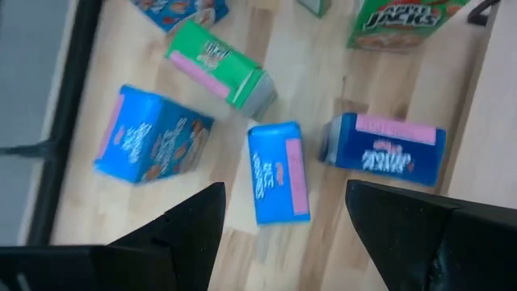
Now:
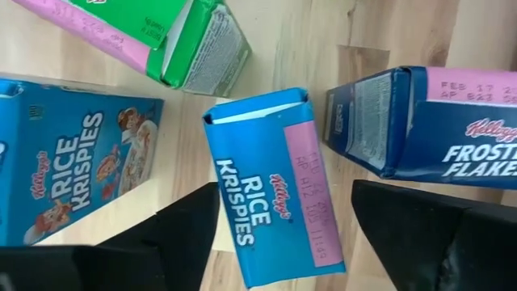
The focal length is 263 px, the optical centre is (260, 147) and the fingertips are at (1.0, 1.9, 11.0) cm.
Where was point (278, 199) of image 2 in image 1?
[278, 175]
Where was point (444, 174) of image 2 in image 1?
[363, 166]
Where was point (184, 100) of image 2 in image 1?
[226, 119]
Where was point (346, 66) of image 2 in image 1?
[338, 110]
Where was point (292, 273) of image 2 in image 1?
[281, 217]
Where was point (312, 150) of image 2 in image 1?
[298, 153]
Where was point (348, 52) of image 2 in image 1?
[341, 102]
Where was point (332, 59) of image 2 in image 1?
[329, 105]
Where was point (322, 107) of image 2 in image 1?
[319, 135]
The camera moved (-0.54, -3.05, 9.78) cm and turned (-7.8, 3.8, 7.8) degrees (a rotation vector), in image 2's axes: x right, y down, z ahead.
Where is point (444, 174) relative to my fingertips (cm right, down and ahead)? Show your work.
Same point in image 1: (363, 166)
Lens distortion: small
Without the rotation = (363, 166) rotated by (7.8, -3.8, -7.8) degrees = (343, 118)
Parallax in x = 343 - 444 = -101 px
Pixels from centre = 343 - 260 = 83 px
Depth = (focal length * move right - pixels from centre * move ahead) / parallax = (263 * (-0.54) - 83 * 9.78) / (-101) = (-142.02 - 811.74) / (-101) = -953.76 / (-101) = 9.4 cm
Right of the camera = (x - centre x) * depth / focal length = (444 - 260) * 9.4 / 263 = 6.6 cm
Down from the camera = (y - centre y) * depth / focal length = (174 - 147) * 9.4 / 263 = 1.0 cm
Offset = (right, down, depth) - fingertips = (6.6, 1.0, 9.4) - (1.0, 1.9, 11.0) = (5.6, -0.9, -1.6) cm
Between the fingers? no
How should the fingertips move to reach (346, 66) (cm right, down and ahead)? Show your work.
Same point in image 1: (338, 110)
Lens distortion: small
Without the rotation = (338, 110) rotated by (7.8, -3.8, -7.8) degrees = (313, 64)
Parallax in x = 313 - 346 = -33 px
Pixels from centre = 313 - 260 = 53 px
Depth = (focal length * move right - pixels from centre * move ahead) / parallax = (263 * (-0.54) - 53 * 9.78) / (-33) = (-142.02 - 518.34) / (-33) = -660.36 / (-33) = 20.0 cm
Right of the camera = (x - centre x) * depth / focal length = (346 - 260) * 20.0 / 263 = 6.5 cm
Down from the camera = (y - centre y) * depth / focal length = (66 - 147) * 20.0 / 263 = -6.2 cm
Offset = (right, down, depth) - fingertips = (6.5, -6.2, 20.0) - (1.0, 1.9, 11.0) = (5.5, -8.1, 9.0) cm
Between the fingers? no
